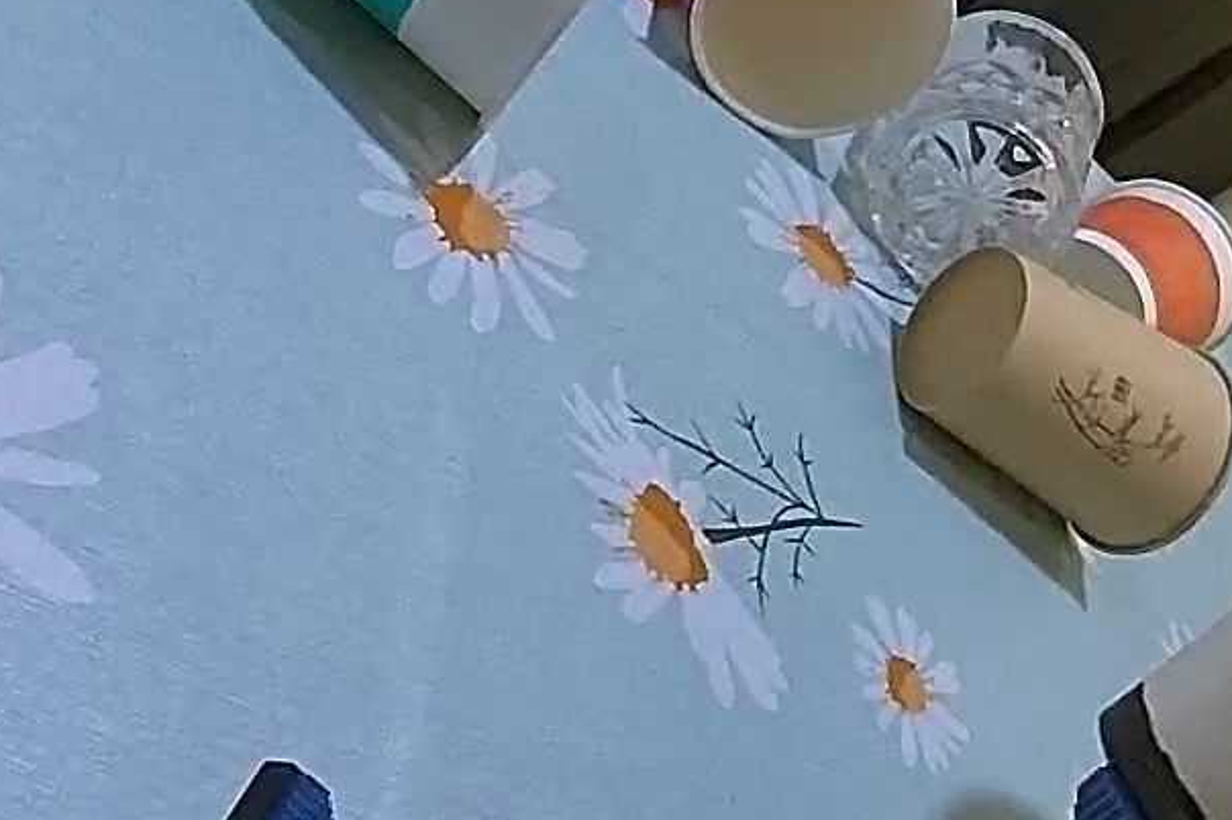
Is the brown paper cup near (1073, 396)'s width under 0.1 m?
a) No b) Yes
b
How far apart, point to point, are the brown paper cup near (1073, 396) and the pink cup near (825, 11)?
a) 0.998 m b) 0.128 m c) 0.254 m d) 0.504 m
b
